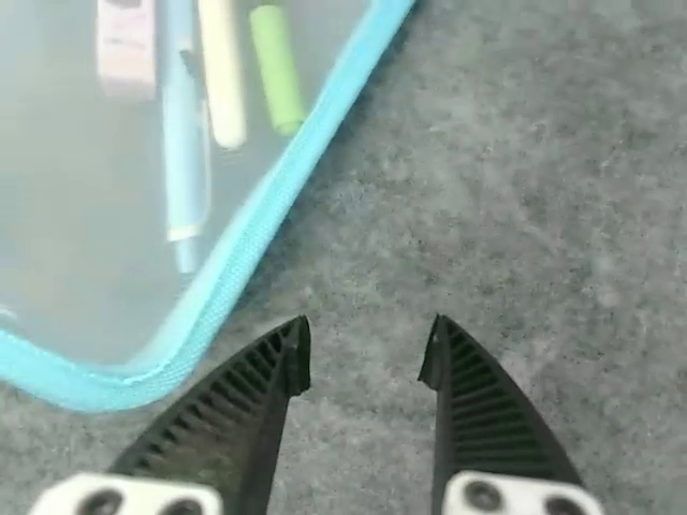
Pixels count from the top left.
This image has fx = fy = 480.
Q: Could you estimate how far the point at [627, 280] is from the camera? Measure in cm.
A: Around 19.2 cm.
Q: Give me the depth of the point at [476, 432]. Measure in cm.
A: Around 9.1 cm.
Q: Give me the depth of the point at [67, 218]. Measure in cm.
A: Around 18.3 cm.
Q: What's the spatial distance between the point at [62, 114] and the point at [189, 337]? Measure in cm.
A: Around 9.8 cm.
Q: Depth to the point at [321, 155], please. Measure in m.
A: Around 0.184 m.
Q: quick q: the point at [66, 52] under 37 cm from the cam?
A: Yes.
